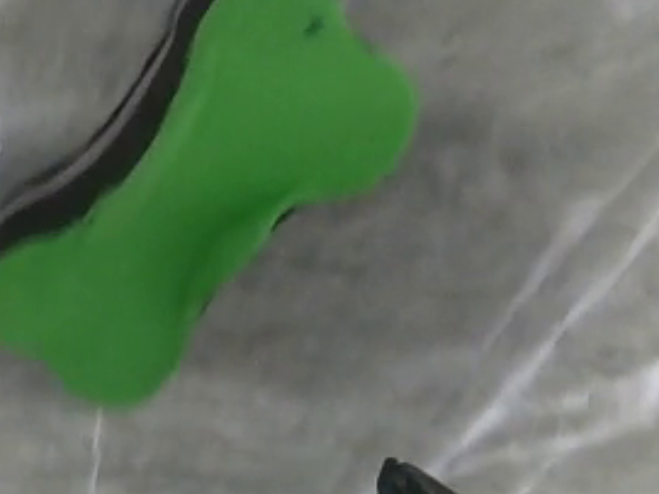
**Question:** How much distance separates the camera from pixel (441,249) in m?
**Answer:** 0.179 m.

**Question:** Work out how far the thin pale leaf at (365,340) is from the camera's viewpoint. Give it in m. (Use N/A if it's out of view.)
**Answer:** N/A

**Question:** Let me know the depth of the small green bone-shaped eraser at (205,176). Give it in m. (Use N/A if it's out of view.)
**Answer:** 0.142 m.

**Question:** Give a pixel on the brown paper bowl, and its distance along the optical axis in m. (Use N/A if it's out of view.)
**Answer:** N/A

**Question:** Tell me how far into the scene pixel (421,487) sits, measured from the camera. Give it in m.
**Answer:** 0.131 m.

